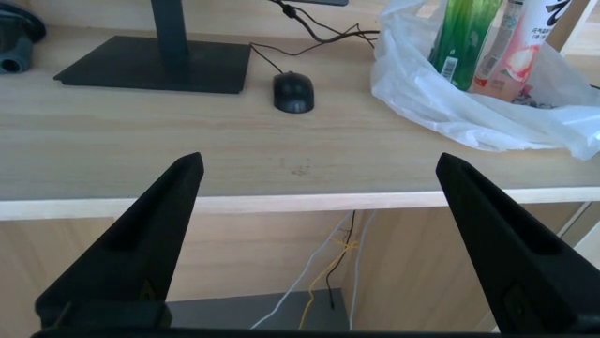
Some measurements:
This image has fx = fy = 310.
Between the surface at (140, 224) and the surface at (104, 314), the distance is thirty millimetres.
The surface at (205, 103) and the surface at (57, 61) sit about two hundred fifty-one millimetres from each other.
The actual distance between the surface at (280, 162) and the surface at (44, 109) is close to two hundred sixty-three millimetres.
By my estimate, the surface at (205, 103) is three hundred sixty-six millimetres from the camera.
From the lens, the surface at (411, 20) is about four hundred seventy millimetres away.
The surface at (57, 61) appears at a camera distance of four hundred twenty-seven millimetres.
The distance from the camera to the surface at (44, 109) is three hundred twenty millimetres.
